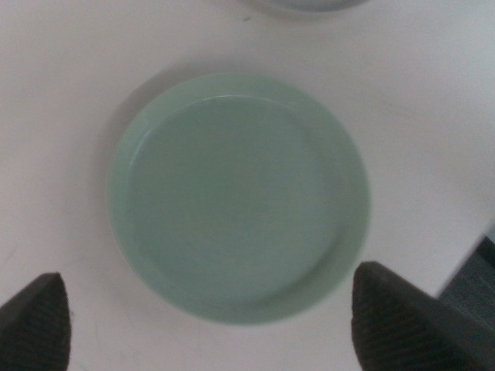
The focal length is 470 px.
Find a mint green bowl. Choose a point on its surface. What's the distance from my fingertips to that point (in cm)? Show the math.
Where the fingertips would meet: pixel (213, 307), depth ~ 11.9 cm
Mint green bowl: pixel (240, 196), depth ~ 35.8 cm
Ahead = object depth - fingertip depth = 35.8 - 11.9 = 23.9 cm
Right of the fingertips ~ 2.9 cm
Down from the fingertips ~ -2.3 cm
Distance = sqrt(ahead**2 + right**2 + down**2) = sqrt(23.9**2 + 2.9**2 + (-2.3)**2) = 24.2 cm
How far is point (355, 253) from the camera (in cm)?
34.8
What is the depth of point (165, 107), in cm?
37.1
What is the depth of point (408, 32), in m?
0.442
